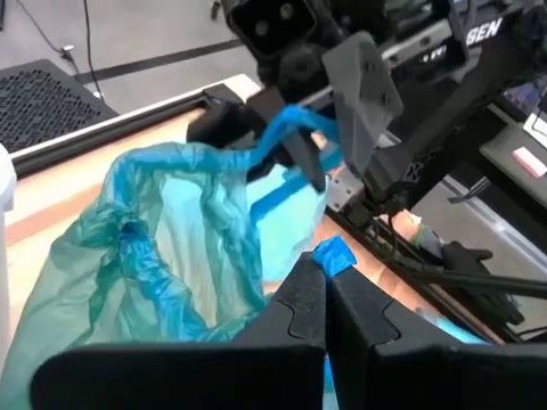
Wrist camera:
Taking depth into account, point <474, 213> and point <497, 126> are 1.85 m apart.
Looking at point <152, 79> and point <470, 156>, the camera sits closer to point <470, 156>.
Measured point to point, point <160, 27> and point <470, 156> are 2.14 m apart.
Of point <370, 104> and point <497, 126>, the one in front from the camera's view is point <370, 104>.
